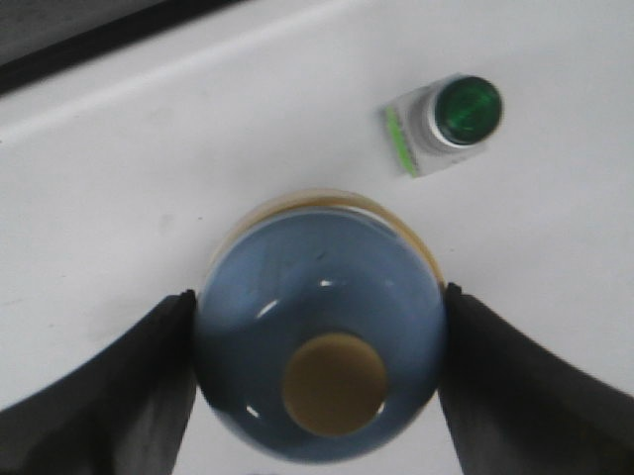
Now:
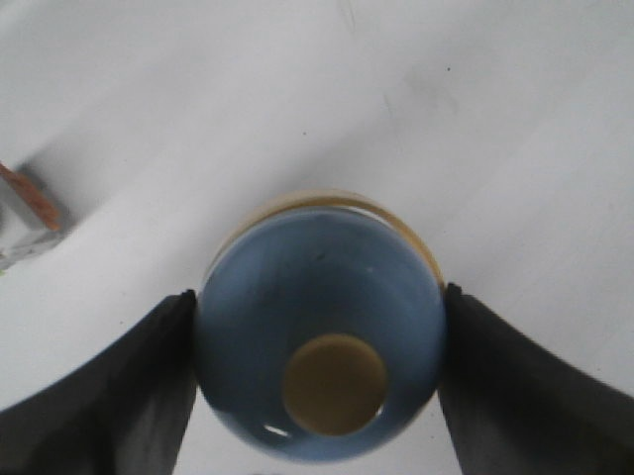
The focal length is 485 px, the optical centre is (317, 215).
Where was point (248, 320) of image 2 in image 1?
moved
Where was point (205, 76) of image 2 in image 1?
[586, 63]
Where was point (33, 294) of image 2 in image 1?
[387, 201]
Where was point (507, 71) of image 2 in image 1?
out of view
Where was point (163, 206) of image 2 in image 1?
[515, 163]
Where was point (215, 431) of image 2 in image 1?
hidden
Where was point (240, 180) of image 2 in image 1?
[586, 162]
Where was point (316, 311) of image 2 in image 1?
moved
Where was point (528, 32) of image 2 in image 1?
out of view
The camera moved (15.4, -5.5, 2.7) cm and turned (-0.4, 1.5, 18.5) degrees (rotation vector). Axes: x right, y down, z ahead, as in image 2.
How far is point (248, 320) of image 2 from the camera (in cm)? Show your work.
Same point in image 1: it moved, so can't triangulate
Depth ≈ 9.2 cm
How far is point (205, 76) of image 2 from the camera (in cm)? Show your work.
Same point in image 1: (586, 63)
Lens distortion: small
Corrected for the turn = (586, 63) rotated by (0.4, -1.5, -18.5) degrees = (509, -14)
Disparity in x = 509 - 205 = 304 px
Pixels from centre = 509 - 317 = 192 px
Depth = (focal length · move right - pixels from centre · move ahead) / disparity = (485 · 15.4 - 192 · 2.7) / 304 = (7469 - 518.4) / 304 = 6950.6 / 304 = 22.9 cm
